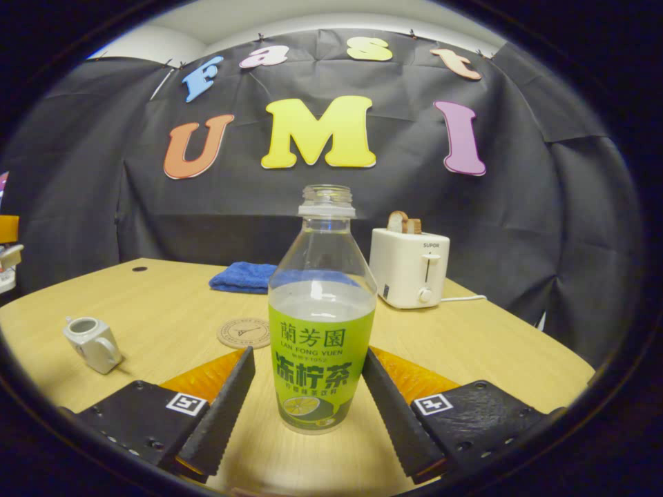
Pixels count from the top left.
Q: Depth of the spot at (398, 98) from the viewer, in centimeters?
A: Close to 57.9 cm.
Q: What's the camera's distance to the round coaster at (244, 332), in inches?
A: About 11.6 in from the camera.
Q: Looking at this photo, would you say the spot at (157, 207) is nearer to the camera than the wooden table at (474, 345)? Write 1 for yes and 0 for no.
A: 0
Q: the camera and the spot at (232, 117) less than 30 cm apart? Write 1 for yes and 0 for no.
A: 0
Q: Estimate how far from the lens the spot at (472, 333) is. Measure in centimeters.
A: Somewhere near 30.8 cm.
